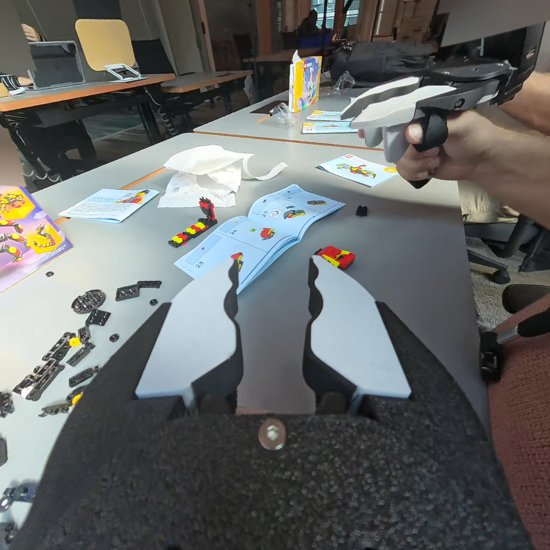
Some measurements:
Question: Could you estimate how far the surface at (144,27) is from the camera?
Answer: Roughly 356.2 centimetres

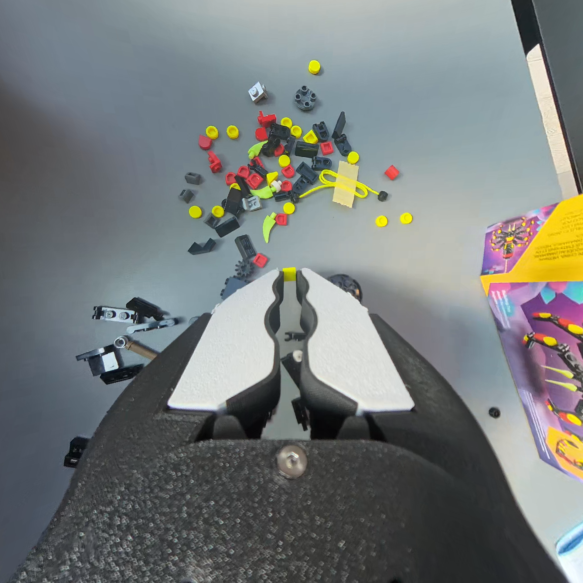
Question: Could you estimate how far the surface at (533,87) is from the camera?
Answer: Roughly 20.4 centimetres

